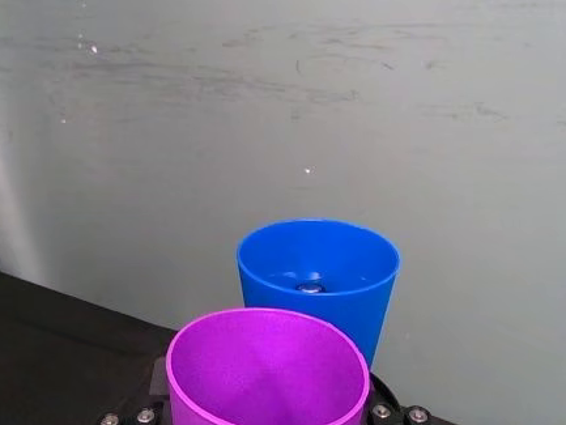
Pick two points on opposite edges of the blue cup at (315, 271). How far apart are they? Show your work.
Physical size ~ 6.5 cm
Edges: (245, 238), (387, 305)
Apparent size = sqrt((387 - 245)**2 + (305 - 238)**2) = 157 px
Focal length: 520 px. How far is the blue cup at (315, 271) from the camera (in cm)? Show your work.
Distance from the camera = focal length * physical size / apparent size = 520 * 6.5 / 157 = 21.5 cm
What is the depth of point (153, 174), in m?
0.77
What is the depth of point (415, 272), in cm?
62.2
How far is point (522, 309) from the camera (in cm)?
57.5
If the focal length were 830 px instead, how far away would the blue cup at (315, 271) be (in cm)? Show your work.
Distance from the camera = focal length * physical size / apparent size = 830 * 6.5 / 157 = 34.4 cm
